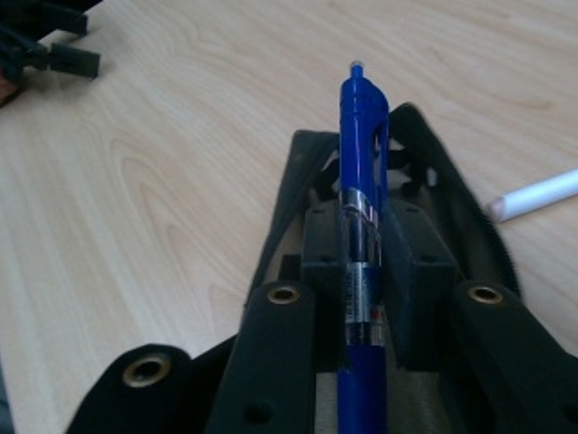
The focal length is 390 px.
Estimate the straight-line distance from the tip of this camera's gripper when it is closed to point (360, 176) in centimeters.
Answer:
1.8

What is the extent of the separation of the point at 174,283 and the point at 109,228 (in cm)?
7.6

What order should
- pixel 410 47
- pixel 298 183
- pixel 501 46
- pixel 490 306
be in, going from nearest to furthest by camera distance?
1. pixel 490 306
2. pixel 298 183
3. pixel 501 46
4. pixel 410 47

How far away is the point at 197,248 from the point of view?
0.820 ft

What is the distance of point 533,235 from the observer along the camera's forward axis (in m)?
0.19

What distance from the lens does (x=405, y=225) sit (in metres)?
0.09

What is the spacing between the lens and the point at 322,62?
0.31 m

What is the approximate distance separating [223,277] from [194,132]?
0.427 ft

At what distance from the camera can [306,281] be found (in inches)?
3.04

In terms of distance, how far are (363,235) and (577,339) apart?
0.430 feet

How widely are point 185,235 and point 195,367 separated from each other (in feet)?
0.66

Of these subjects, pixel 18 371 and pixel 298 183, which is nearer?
pixel 298 183

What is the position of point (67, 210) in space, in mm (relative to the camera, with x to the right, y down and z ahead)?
(-164, -5, 306)

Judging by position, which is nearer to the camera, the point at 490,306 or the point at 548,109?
the point at 490,306

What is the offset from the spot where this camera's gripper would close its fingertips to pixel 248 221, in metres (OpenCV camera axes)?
(-0.043, -0.004, 0.138)

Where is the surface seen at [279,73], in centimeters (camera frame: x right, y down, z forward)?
(-0.7, -11.6, 31.8)

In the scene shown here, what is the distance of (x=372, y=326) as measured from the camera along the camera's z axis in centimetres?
9.3

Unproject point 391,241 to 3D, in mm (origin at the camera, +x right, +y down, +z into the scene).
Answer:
(24, 6, 91)

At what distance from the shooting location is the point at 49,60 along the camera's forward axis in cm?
36.3

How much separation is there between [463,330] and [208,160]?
9.77 inches

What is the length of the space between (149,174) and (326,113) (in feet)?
0.45

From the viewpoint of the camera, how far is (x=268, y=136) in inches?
11.17

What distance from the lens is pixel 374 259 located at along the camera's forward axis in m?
0.10

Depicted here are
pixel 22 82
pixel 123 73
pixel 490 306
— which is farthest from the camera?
pixel 22 82

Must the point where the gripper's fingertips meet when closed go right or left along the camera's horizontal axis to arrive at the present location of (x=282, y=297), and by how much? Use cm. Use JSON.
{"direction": "left", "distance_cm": 2.0}

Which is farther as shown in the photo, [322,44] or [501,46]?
[322,44]

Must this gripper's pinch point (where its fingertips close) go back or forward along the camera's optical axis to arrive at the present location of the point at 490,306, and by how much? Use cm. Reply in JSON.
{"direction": "back", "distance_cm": 4.5}
